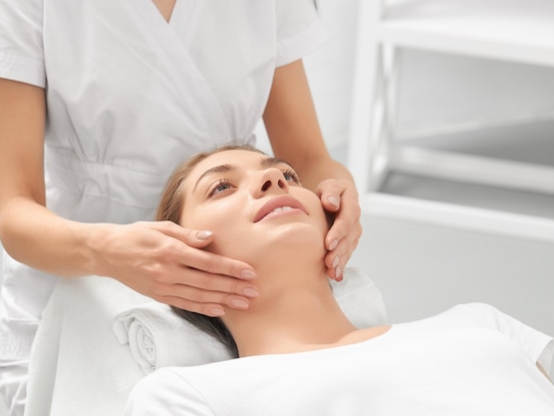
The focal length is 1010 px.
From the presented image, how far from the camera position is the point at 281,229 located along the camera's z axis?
4.58ft

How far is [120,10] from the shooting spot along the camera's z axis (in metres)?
1.48

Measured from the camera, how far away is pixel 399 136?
3.68 meters

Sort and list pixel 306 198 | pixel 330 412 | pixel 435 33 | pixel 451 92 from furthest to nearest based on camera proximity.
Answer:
pixel 451 92 → pixel 435 33 → pixel 306 198 → pixel 330 412

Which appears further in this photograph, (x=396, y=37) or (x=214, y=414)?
(x=396, y=37)

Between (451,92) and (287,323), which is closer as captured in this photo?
(287,323)

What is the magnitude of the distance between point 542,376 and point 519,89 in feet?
8.70

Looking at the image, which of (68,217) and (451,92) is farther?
(451,92)

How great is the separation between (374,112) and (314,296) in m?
1.68

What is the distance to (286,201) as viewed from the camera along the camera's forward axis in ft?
4.70

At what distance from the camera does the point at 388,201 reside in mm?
3031

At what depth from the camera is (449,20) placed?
2.87 m

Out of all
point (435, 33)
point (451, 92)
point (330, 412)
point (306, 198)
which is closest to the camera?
point (330, 412)

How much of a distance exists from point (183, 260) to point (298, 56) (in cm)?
58

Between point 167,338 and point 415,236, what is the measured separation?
5.60 ft

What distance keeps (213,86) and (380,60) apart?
4.76 ft

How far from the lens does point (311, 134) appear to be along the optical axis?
68.6 inches

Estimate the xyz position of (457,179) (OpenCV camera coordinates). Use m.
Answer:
(0.59, -0.09, 3.31)

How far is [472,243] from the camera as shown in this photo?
293 centimetres

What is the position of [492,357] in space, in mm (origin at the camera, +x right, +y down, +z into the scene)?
(276, 191, 1288)

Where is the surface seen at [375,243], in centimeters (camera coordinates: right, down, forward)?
(28, 10, 292)

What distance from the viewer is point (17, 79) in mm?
1422

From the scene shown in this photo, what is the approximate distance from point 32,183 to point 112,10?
11.0 inches
